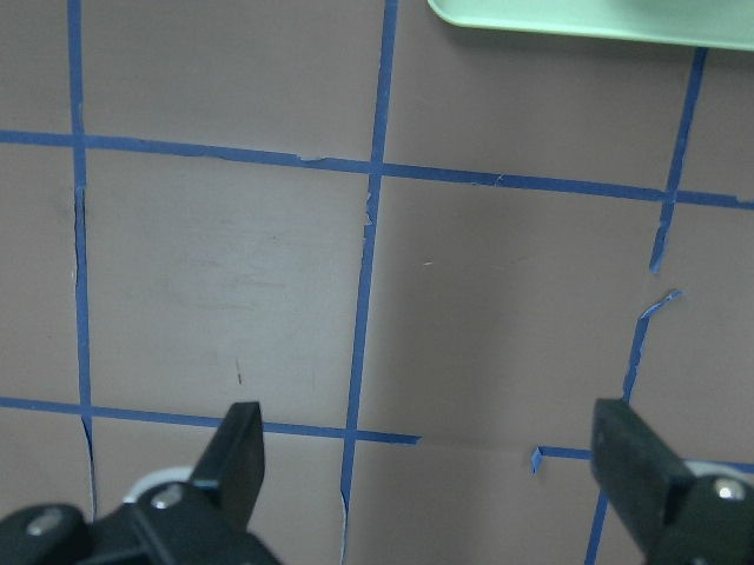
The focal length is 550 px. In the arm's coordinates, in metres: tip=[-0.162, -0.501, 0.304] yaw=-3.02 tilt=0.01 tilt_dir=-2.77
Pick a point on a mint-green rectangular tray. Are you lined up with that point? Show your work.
Mint-green rectangular tray: pixel (681, 22)
Going straight down, the gripper lands at: (404, 252)
Gap right in the image ≈ 0.210 m
Gap up in the image ≈ 0.174 m
Image right, in the arm's axes = (cos(yaw), sin(yaw)) = (cos(-3.02), sin(-3.02)) = (-0.993, -0.121)
Image up, in the arm's axes = (-sin(yaw), cos(yaw)) = (0.121, -0.993)
Move = gap right × image right + gap up × image up = 0.210 × (-0.993, -0.121) + 0.174 × (0.121, -0.993) = (-0.187, -0.198) m
Goal = tip + move = (-0.162, -0.501) + (-0.187, -0.198) = (-0.349, -0.699) m
Distance to move = √((-0.187)² + (-0.198)²) = 0.272 m
Lined up (within 0.02 m)? 0.272 ≥ 0.02, so no
